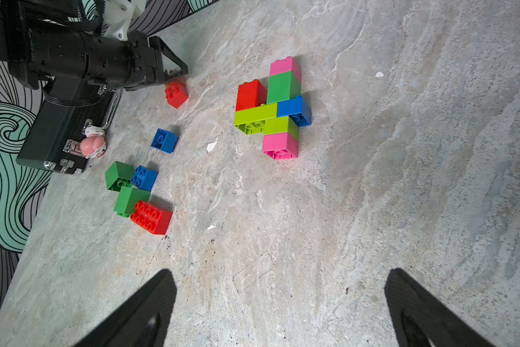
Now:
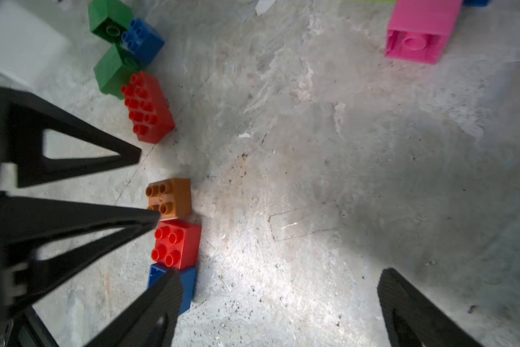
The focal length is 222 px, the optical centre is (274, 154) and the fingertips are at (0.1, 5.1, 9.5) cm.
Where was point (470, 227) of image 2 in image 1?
[334, 241]
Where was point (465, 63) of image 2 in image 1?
[309, 153]
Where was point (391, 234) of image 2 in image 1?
[299, 260]
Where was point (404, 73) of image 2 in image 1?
[285, 165]
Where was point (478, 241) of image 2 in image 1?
[339, 247]
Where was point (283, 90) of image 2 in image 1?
[228, 192]
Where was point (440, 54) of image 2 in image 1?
[295, 152]
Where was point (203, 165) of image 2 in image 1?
[188, 256]
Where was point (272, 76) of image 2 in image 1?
[221, 186]
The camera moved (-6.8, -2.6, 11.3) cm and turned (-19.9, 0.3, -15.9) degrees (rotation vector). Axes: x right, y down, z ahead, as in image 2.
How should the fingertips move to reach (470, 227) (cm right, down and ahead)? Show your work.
In image 1: (334, 241)
Lens distortion: small
With the camera's turn undone = (334, 241) rotated by (19.9, -0.3, 15.9) degrees = (314, 172)
Shift in x = 314 - 470 = -156 px
Pixels from centre = 314 - 274 = 40 px
Depth = (focal length * move right - pixels from centre * move ahead) / shift = (222 * (-6.8) - 40 * 11.3) / (-156) = (-1509.6 - 452) / (-156) = -1961.6 / (-156) = 12.6 cm
Right of the camera ≈ 11.1 cm
Down from the camera ≈ 3.9 cm
From the fingertips = (right, down, depth) - fingertips = (11.1, 3.9, 12.6) - (0.1, 5.1, 9.5) = (11.0, -1.2, 3.1) cm
Would closing now pinch that exact spot? no
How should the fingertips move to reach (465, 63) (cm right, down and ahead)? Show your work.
In image 1: (309, 153)
Lens distortion: small
With the camera's turn undone = (309, 153) rotated by (19.9, -0.3, 15.9) degrees = (320, 84)
Shift in x = 320 - 465 = -145 px
Pixels from centre = 320 - 274 = 46 px
Depth = (focal length * move right - pixels from centre * move ahead) / shift = (222 * (-6.8) - 46 * 11.3) / (-145) = (-1509.6 - 519.8) / (-145) = -2029.4 / (-145) = 14.0 cm
Right of the camera ≈ 12.0 cm
Down from the camera ≈ -5.4 cm
From the fingertips = (right, down, depth) - fingertips = (12.0, -5.4, 14.0) - (0.1, 5.1, 9.5) = (11.9, -10.5, 4.5) cm
Would closing now pinch that exact spot? no
